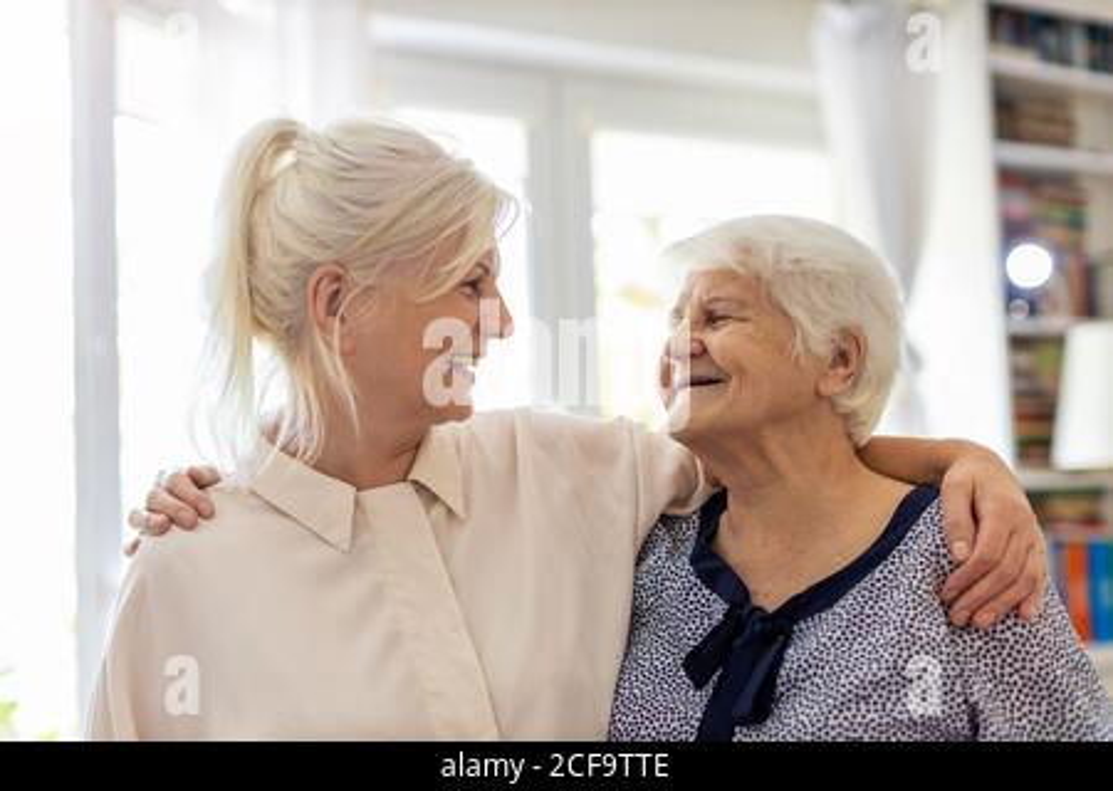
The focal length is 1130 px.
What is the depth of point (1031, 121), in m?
3.20
